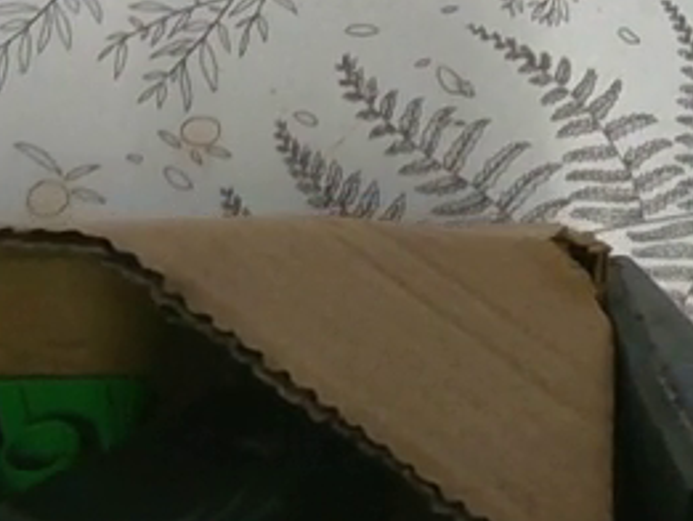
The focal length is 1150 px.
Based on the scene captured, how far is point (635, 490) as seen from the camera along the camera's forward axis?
102 mm

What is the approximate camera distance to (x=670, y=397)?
0.314ft

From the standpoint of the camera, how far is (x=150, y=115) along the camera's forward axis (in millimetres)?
249

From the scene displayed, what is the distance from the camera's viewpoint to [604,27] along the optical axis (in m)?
0.243

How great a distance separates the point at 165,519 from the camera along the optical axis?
0.072 meters

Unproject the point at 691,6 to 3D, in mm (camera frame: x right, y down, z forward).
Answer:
(76, -56, 242)

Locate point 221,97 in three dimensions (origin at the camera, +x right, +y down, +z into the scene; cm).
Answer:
(-2.6, -3.5, 24.8)

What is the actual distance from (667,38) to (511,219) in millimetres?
53

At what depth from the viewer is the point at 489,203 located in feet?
0.788

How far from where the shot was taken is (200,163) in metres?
0.247

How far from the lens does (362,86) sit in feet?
0.807

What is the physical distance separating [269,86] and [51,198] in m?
0.050

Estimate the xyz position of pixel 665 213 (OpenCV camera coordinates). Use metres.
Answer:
(0.067, -0.010, 0.237)

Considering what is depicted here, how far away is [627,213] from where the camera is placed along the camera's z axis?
23.7 cm
